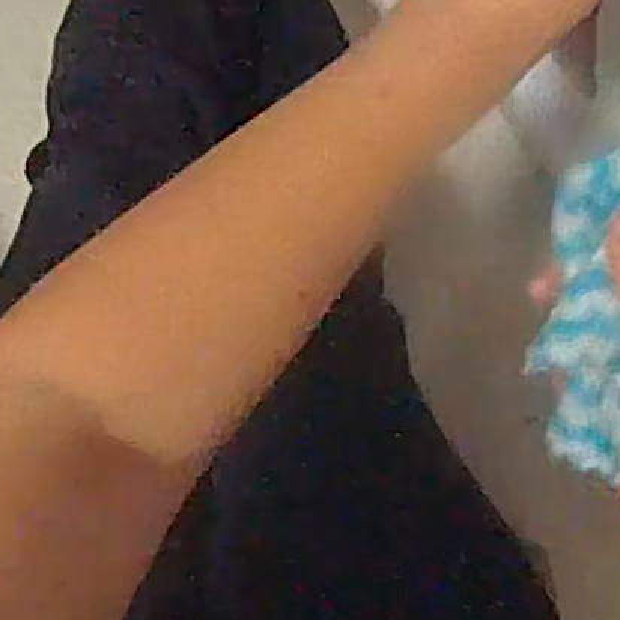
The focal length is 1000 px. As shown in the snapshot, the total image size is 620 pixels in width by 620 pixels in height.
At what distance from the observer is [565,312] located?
351 mm

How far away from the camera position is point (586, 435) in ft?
1.17

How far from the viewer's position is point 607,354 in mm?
348

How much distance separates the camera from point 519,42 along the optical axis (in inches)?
13.74

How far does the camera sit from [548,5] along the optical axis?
0.35 m

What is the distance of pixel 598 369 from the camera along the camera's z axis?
0.35 metres

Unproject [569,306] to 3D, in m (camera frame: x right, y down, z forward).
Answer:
(0.091, -0.001, 0.350)

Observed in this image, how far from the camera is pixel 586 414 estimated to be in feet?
1.17

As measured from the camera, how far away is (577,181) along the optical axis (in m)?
0.36

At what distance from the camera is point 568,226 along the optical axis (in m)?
0.36
